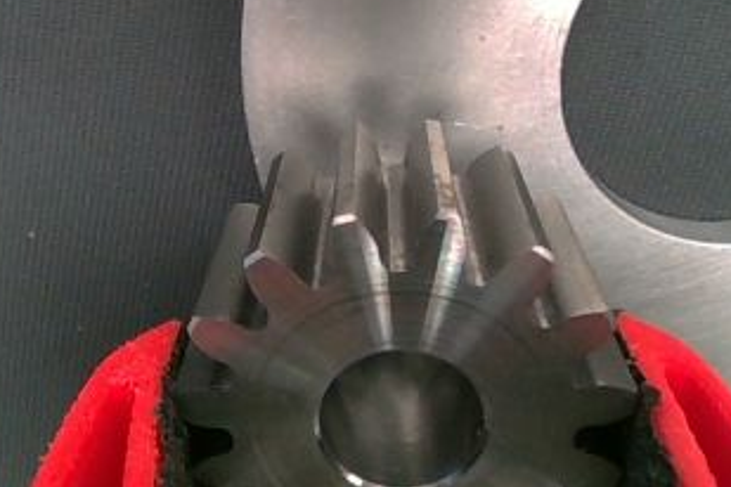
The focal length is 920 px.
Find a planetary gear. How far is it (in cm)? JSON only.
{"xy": [403, 332], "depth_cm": 8.1}
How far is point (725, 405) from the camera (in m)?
0.078
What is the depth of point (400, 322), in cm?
8.0
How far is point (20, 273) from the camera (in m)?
0.140
